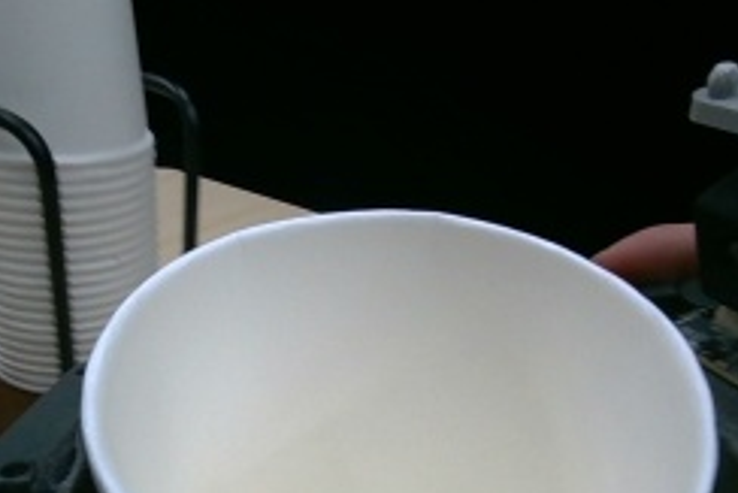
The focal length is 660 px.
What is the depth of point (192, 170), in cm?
26.6
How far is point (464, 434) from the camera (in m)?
0.101
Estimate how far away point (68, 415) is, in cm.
7.6
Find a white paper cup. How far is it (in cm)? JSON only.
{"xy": [400, 415], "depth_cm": 10.6}
